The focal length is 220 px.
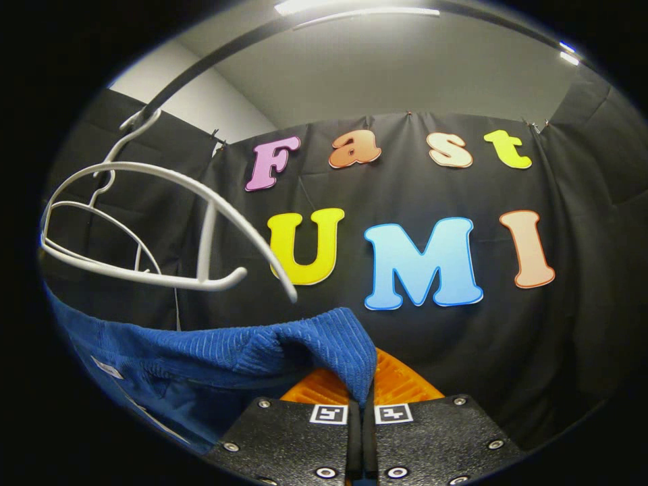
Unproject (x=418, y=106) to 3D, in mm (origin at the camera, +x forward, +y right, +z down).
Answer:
(1807, 965, -1770)

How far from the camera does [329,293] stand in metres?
0.675

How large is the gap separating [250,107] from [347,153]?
218.5cm

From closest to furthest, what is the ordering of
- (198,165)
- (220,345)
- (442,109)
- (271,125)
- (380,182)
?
(220,345) → (380,182) → (198,165) → (442,109) → (271,125)

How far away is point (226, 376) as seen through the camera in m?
0.107

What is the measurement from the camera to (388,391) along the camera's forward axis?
0.076 metres

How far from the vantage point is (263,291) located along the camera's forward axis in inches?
28.77

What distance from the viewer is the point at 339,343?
10.5cm

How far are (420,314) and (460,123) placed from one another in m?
0.953

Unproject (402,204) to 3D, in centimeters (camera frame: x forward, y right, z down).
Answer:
(69.4, 26.6, -15.3)

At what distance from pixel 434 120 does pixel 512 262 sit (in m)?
0.786

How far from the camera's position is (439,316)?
20.54 inches

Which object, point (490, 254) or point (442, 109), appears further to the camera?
point (442, 109)

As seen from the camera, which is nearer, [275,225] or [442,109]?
[275,225]

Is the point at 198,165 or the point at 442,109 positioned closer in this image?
the point at 198,165

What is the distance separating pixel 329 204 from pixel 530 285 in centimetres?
78.1

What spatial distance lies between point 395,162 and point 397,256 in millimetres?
429

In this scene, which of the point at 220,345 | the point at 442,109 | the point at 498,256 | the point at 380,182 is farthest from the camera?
the point at 442,109

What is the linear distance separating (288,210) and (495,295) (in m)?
0.820

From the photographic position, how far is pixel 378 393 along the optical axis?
0.076 m

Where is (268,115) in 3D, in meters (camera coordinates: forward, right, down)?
(2.224, -0.776, -1.796)

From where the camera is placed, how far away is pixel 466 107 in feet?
5.139

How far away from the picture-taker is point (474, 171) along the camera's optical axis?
0.621m
